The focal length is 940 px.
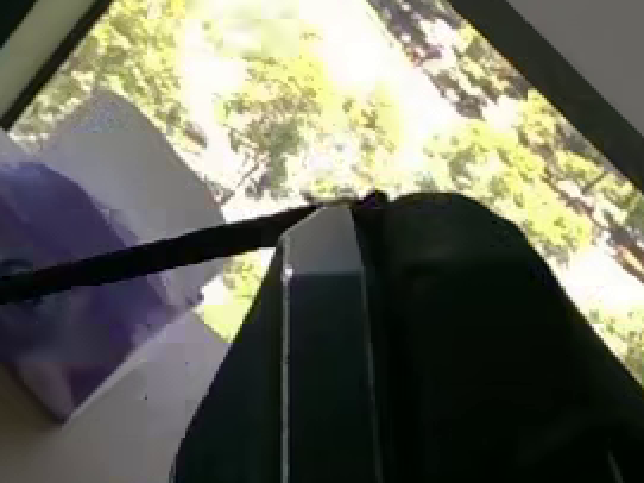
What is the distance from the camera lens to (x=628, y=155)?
58.2cm

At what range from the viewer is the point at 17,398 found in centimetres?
42.6

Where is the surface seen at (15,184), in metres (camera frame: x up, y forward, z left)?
(0.026, 0.414, 0.138)

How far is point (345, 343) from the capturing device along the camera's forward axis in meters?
0.07

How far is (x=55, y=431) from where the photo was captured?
42.8 cm

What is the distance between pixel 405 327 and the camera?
7.0 cm

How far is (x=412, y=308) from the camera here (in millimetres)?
71

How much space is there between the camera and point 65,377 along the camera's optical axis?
404 mm

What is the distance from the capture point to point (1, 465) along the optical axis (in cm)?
39.3

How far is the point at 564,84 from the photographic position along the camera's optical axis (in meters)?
0.58
